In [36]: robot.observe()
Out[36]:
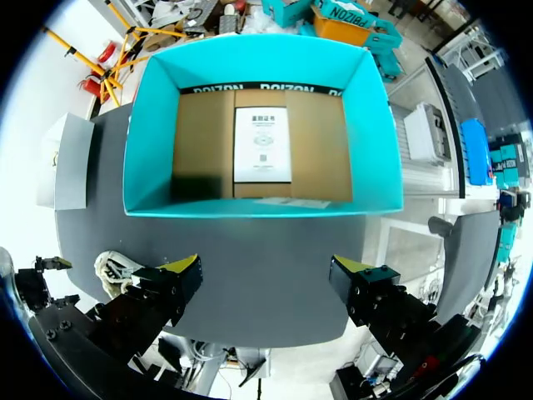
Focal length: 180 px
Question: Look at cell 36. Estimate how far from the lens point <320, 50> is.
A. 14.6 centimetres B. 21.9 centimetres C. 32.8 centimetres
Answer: B

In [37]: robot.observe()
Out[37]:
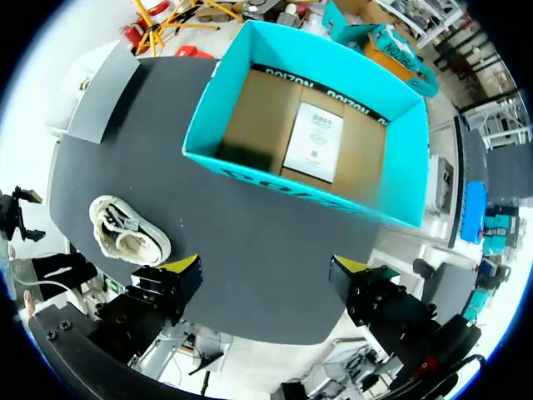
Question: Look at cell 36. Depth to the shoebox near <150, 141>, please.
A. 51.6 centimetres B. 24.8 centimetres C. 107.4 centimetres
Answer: B

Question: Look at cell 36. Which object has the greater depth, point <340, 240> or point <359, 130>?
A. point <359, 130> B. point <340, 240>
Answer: B

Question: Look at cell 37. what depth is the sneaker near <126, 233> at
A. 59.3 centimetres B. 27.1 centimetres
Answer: B

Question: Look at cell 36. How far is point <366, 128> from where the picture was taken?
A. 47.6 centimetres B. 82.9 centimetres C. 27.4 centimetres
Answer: C

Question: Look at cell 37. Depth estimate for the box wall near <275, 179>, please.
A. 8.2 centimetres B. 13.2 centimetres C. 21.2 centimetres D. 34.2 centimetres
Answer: C

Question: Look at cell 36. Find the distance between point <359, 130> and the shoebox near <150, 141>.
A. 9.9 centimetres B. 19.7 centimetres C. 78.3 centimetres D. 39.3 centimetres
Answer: D

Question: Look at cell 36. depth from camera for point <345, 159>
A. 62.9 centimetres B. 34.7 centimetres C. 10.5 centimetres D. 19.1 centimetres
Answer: B

